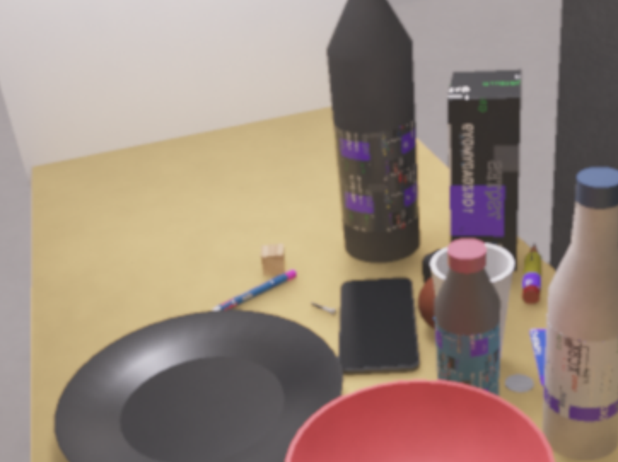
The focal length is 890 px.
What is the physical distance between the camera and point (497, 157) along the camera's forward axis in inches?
35.15

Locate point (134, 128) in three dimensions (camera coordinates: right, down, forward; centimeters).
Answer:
(-26.8, -15.6, 136.9)

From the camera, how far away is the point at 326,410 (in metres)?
0.684

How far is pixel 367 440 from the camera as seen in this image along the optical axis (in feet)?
2.294

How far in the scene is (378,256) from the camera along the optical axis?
990 mm

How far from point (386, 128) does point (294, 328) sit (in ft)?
0.743

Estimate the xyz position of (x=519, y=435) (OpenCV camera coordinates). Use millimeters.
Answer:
(156, 152, 657)

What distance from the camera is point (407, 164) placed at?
0.950m

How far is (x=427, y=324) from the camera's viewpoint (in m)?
0.857

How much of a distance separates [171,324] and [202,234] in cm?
22.7

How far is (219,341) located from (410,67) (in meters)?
0.336

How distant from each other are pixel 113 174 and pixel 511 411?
0.793m

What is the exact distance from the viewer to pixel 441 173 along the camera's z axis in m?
1.181

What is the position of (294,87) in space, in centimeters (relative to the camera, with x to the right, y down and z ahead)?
(-2.3, -22.3, 140.9)

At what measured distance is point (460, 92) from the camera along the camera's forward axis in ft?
2.899

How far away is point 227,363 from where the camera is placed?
0.850m

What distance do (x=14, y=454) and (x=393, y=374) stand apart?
1658mm

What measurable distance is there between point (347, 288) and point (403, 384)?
9.70 inches
